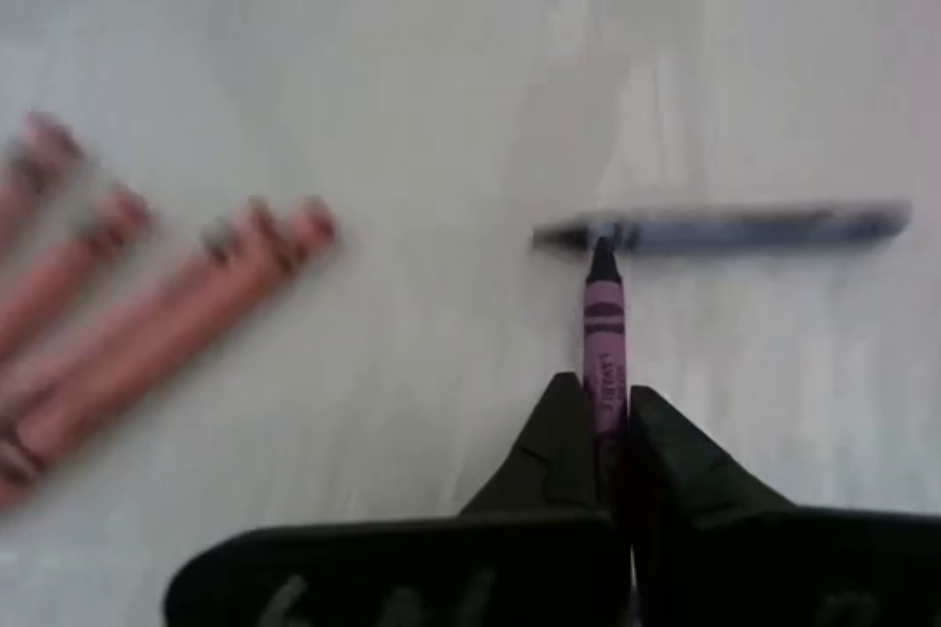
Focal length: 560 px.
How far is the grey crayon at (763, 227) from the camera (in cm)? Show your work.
Physical size ≈ 9.3 cm
Edges: (533, 238), (906, 221)
Size in pixels = √((906 - 533)² + (238 - 221)²) = 373 px
Distance = focal length × physical size / size in pixels = 560 × 9.3 / 373 = 14.0 cm
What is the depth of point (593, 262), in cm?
12.3
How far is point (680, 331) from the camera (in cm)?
12.3
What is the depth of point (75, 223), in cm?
12.2
